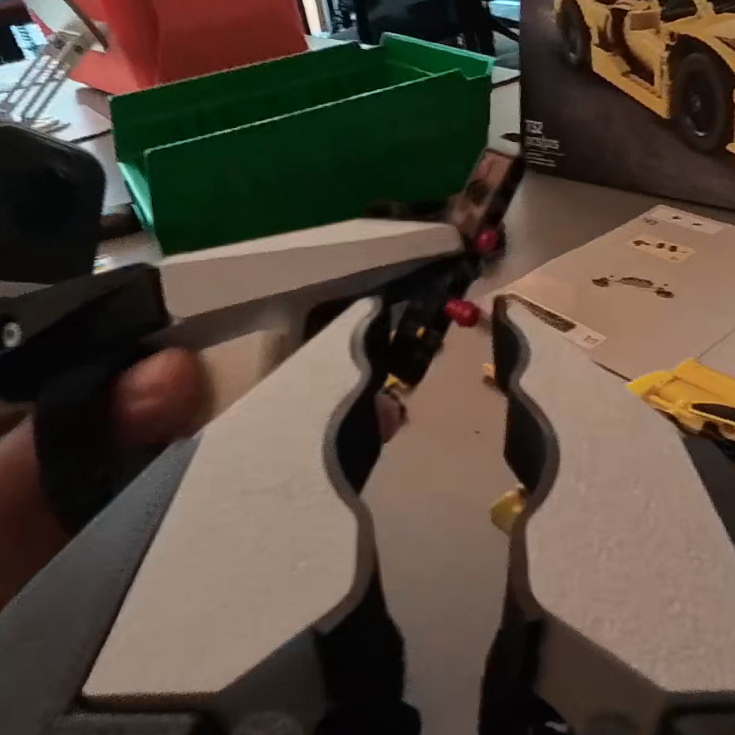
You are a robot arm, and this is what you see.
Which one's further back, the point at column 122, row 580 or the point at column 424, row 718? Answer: the point at column 424, row 718
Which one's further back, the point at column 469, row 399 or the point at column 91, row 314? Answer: the point at column 469, row 399
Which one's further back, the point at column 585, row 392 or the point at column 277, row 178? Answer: the point at column 277, row 178
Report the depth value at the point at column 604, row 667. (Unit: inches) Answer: 2.5 inches
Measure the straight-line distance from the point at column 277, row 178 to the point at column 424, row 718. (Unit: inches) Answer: 15.7 inches
